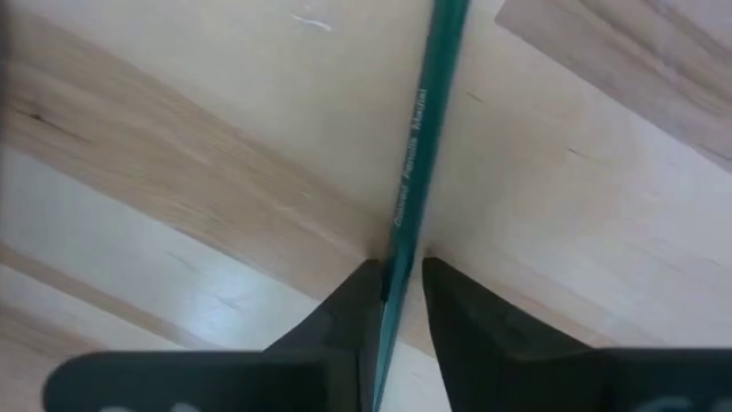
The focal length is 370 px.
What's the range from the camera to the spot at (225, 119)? 8.9 centimeters
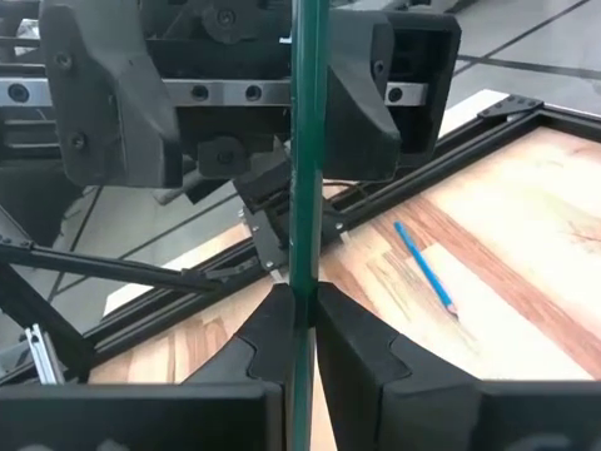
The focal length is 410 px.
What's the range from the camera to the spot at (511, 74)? 273.0 centimeters
